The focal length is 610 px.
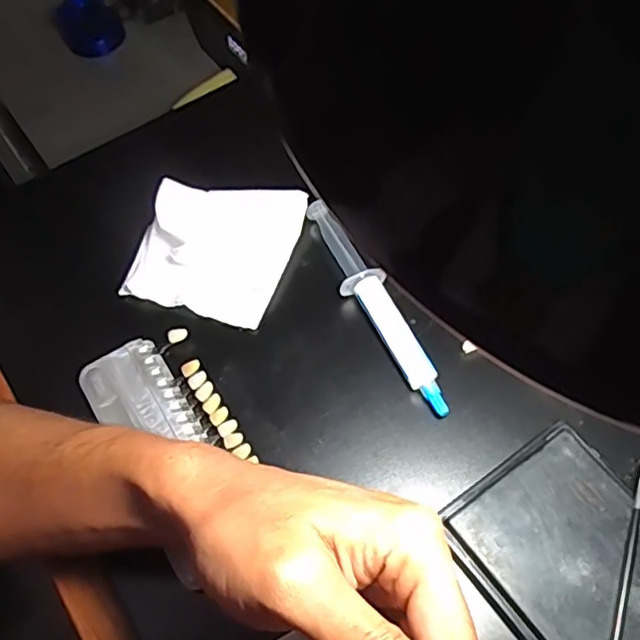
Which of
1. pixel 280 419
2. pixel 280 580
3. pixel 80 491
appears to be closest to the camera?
pixel 280 580

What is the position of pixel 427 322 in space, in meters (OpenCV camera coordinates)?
(0.068, 0.003, 0.385)

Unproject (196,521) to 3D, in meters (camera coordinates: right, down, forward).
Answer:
(-0.043, 0.070, 0.206)

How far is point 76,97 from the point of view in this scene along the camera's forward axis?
3.246 ft

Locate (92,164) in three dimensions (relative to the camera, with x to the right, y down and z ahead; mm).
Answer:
(-402, -266, 1161)

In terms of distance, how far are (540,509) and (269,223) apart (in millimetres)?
238

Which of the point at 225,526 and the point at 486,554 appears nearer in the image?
the point at 225,526

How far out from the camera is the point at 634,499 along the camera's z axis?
29.6cm

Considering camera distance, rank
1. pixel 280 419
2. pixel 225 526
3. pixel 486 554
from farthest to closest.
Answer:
pixel 280 419 > pixel 486 554 > pixel 225 526

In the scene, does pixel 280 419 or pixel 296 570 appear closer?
pixel 296 570

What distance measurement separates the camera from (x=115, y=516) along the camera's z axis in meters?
0.24

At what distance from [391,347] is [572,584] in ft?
0.52

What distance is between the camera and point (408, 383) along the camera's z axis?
349 mm

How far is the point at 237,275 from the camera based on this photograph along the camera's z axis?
391 mm

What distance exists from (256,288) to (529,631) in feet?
0.81

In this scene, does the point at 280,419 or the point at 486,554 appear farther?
the point at 280,419

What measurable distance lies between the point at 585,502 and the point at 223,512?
195mm

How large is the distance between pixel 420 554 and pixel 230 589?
0.06 meters

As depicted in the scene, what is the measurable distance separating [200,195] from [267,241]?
48 millimetres

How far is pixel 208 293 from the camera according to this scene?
0.40 m

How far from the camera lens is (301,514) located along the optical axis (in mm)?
195

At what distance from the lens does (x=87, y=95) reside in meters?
0.99

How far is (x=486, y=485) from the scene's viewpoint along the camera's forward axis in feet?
1.01
